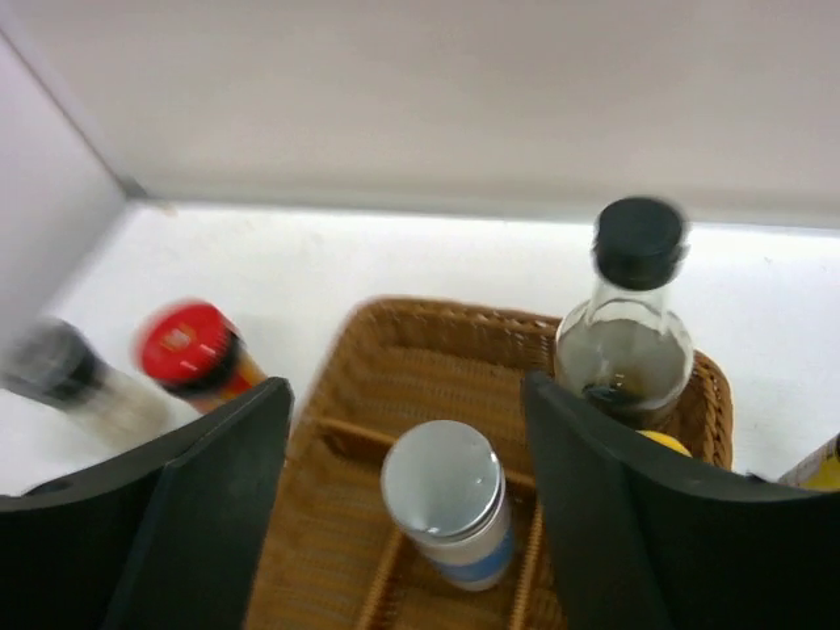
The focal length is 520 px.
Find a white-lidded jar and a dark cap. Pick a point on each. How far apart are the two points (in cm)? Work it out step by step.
White-lidded jar: pixel (444, 495), depth ≈ 24.3 cm
Dark cap: pixel (639, 229), depth ≈ 18.6 cm
Gap in the image plane ≈ 13.4 cm
Depth gap = 24.3 - 18.6 = 5.7 cm
Straight-line distance = sqrt(gap in the image plane^2 + depth gap^2) = sqrt(13.4^2 + 5.7^2) = 14.6 cm
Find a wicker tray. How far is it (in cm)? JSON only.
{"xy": [412, 361], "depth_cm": 46.7}
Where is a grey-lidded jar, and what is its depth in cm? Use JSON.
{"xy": [54, 368], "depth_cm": 37.3}
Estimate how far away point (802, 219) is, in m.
0.510
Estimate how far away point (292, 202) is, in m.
0.669
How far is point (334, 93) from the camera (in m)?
0.540
